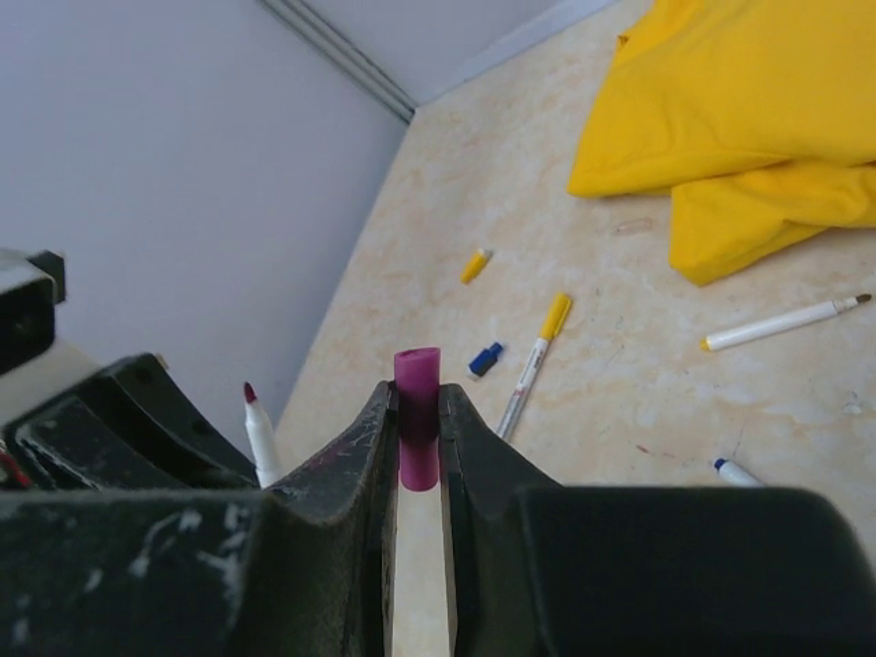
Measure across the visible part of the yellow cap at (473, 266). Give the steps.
Physical size: about 4.2 cm
Edge pixels: (462, 283), (486, 250)
Size in the image = sqrt((486 - 462)^2 + (283 - 250)^2) = 41 px
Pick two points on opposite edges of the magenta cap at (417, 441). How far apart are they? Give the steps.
Physical size: about 4.0 cm
Edge pixels: (417, 349), (417, 492)
Size in the image = 492 - 349 = 143 px
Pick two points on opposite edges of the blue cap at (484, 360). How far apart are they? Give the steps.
Physical size: about 3.7 cm
Edge pixels: (471, 374), (501, 344)
Size in the image = sqrt((501 - 471)^2 + (374 - 344)^2) = 42 px
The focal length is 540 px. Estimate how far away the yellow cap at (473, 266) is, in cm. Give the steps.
Depth = focal length * physical size / size in the image = 540 * 4.2 / 41 = 55.3 cm
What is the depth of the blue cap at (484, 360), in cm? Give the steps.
Depth = focal length * physical size / size in the image = 540 * 3.7 / 42 = 47.6 cm
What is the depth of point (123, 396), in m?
0.216
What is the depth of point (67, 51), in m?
0.650
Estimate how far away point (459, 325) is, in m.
0.537
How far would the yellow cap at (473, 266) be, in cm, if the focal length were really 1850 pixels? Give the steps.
Depth = focal length * physical size / size in the image = 1850 * 4.2 / 41 = 189.5 cm
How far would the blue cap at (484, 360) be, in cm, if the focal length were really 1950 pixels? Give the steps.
Depth = focal length * physical size / size in the image = 1950 * 3.7 / 42 = 171.8 cm
